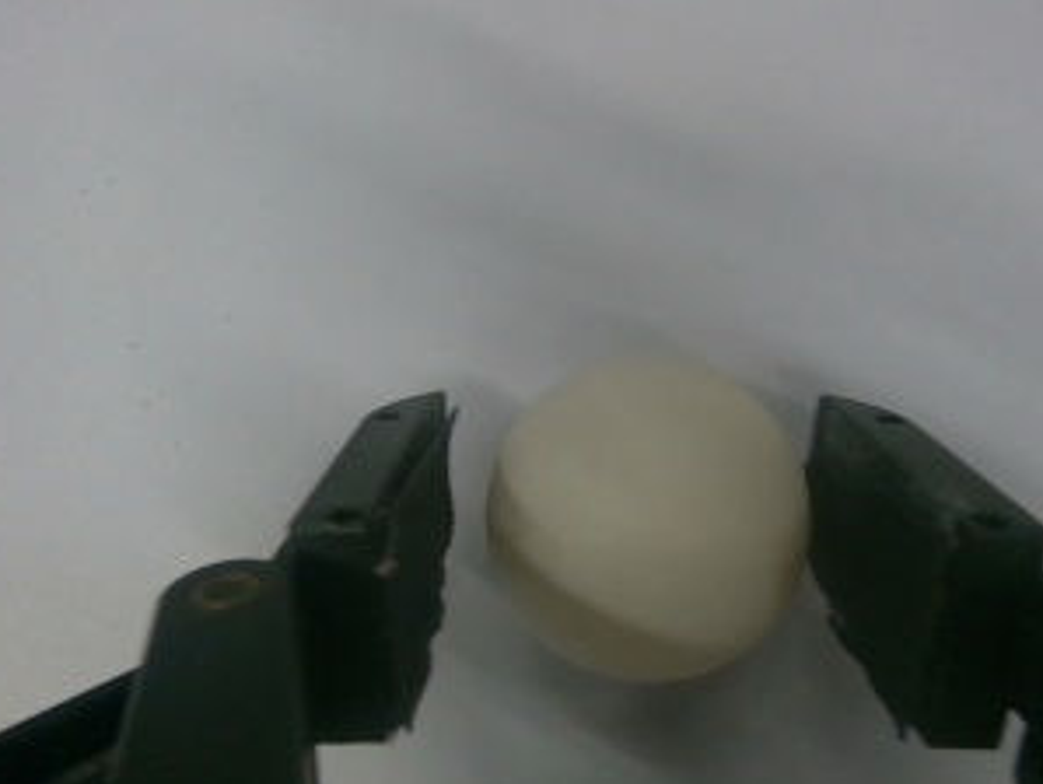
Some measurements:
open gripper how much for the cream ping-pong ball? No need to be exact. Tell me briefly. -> It measures about 3 centimetres.
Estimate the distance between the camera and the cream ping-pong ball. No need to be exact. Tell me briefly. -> Roughly 9 centimetres from the viewpoint.
